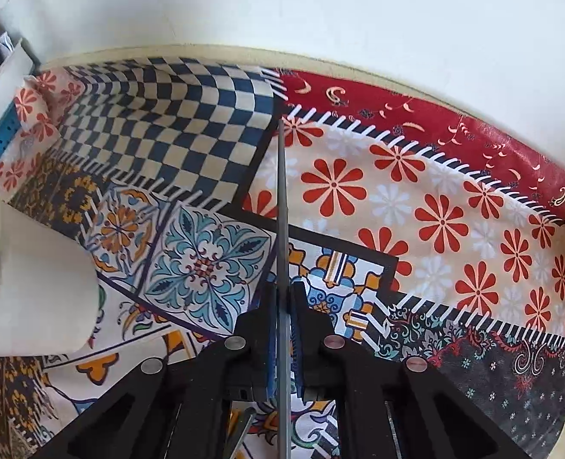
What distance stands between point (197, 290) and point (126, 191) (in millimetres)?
88

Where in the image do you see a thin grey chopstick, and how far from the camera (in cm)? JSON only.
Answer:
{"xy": [283, 199], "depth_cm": 14.5}

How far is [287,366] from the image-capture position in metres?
0.120

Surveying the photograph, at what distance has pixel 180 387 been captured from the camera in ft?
0.199

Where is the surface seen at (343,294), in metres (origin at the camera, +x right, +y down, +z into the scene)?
(0.032, 0.034, 0.134)

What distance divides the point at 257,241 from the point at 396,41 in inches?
5.27

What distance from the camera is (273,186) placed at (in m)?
0.155

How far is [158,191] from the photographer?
6.19 inches

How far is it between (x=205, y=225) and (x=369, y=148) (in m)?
0.113

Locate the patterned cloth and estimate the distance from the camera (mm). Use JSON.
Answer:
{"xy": [414, 208], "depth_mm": 147}

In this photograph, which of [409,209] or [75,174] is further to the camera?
[75,174]

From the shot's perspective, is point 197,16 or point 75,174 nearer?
point 197,16

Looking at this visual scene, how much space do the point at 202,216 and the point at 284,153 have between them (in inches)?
2.46

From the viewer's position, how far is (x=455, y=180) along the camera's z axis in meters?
0.152

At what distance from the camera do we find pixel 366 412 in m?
0.049

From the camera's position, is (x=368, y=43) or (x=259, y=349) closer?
(x=259, y=349)

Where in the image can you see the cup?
[28,285]

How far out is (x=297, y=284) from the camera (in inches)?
4.52

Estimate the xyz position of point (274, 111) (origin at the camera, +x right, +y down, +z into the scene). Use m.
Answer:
(-0.006, -0.081, 0.170)

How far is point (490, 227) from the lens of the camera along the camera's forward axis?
0.460 feet
